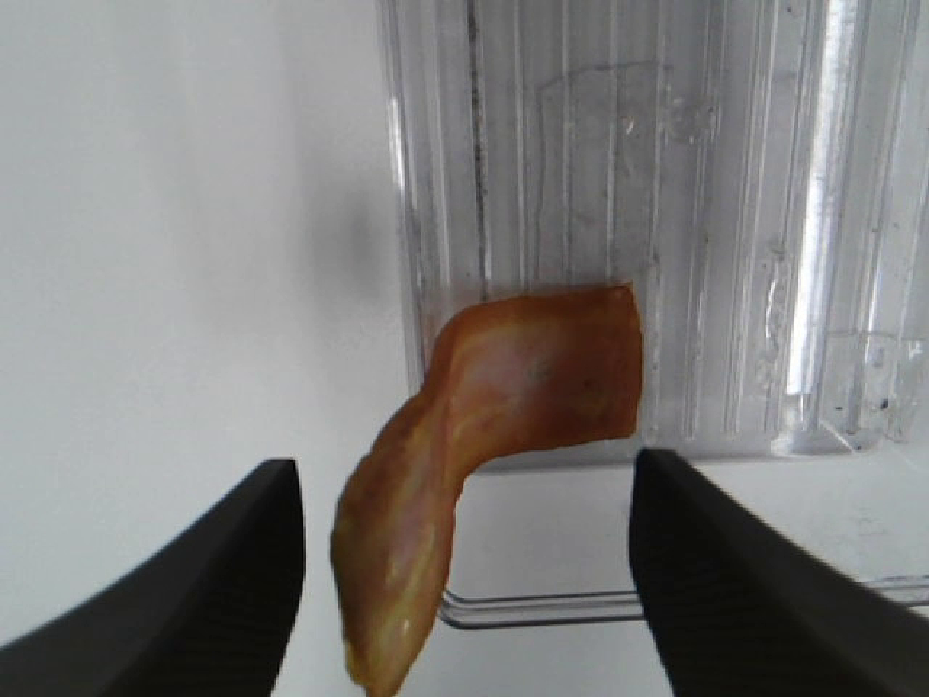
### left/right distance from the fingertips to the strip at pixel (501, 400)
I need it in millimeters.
Right: 11 mm.

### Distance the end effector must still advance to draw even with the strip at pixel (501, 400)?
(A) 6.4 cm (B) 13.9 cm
(A) 6.4 cm

